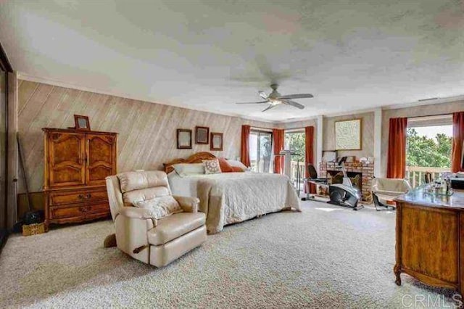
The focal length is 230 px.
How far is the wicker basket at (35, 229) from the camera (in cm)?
340.8
